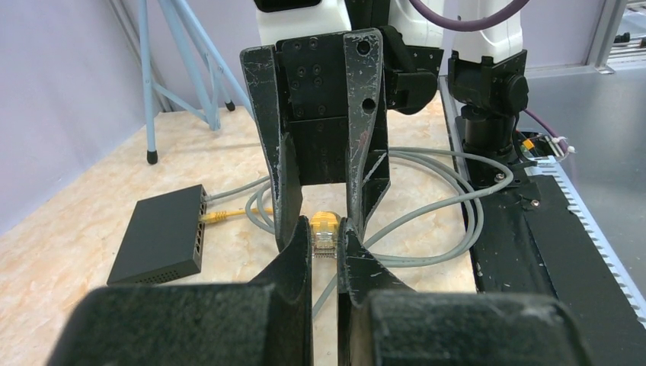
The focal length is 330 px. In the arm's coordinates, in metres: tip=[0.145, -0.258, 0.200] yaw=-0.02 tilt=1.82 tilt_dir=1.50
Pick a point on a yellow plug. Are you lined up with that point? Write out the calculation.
Yellow plug: at (212, 217)
Going straight down, the gripper lands: below the image
Error right in the image ≈ -0.195 m
Error up in the image ≈ 0.231 m
Image right, in the arm's axes = (cos(yaw), sin(yaw)) = (cos(-0.02), sin(-0.02)) = (1.000, -0.020)
Image up, in the arm's axes = (-sin(yaw), cos(yaw)) = (0.020, 1.000)
Move = error right × image right + error up × image up = -0.195 × (1.000, -0.020) + 0.231 × (0.020, 1.000) = (-0.190, 0.235) m
Target = tip + move = (0.145, -0.258) + (-0.190, 0.235) = (-0.045, -0.023) m
Length of the move = √((-0.190)² + 0.235²) = 0.302 m
Lined up (within 0.02 m)? 0.302 ≥ 0.02, so no
